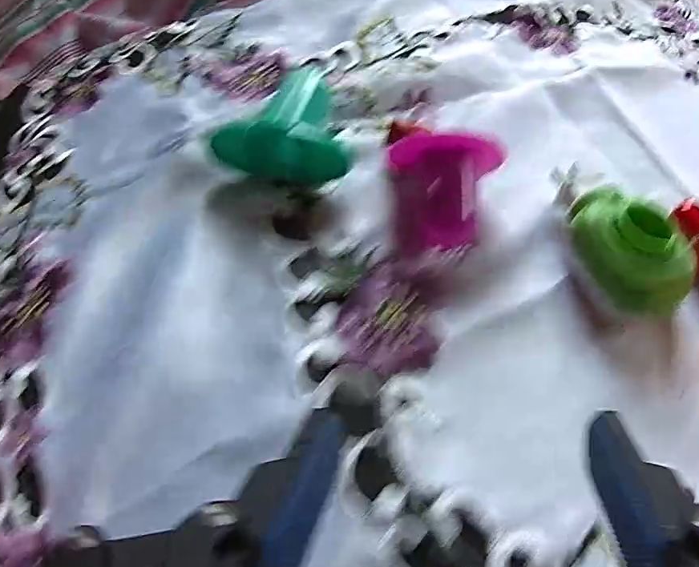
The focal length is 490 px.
### Depth estimate for the white embroidered tablecloth at (x=626, y=111), please. [meters] Just the number.
0.286

### I'm trying to tell which is farther from the camera, the spot at (x=574, y=128) or the spot at (x=313, y=566).
spot at (x=574, y=128)

### Where along the depth axis is the magenta cup, counting from the camera, in meters? Just the number.
0.212

